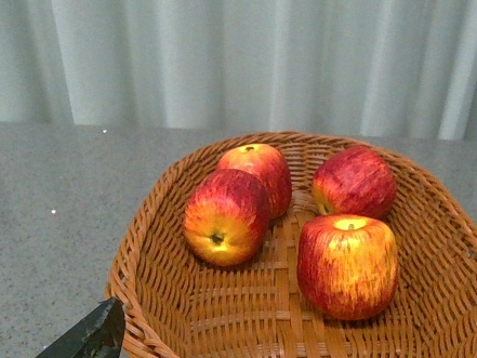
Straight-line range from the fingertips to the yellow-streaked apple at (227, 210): 213 mm.
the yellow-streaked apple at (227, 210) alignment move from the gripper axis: 31 mm left; 84 mm down.
